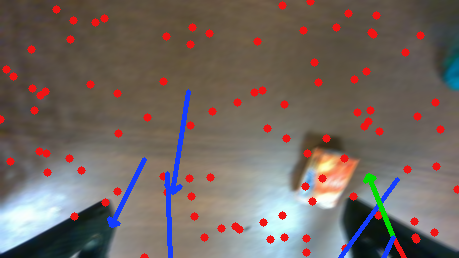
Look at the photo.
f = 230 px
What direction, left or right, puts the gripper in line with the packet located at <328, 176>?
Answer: right
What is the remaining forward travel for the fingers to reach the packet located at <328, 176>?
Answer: 0.164 meters
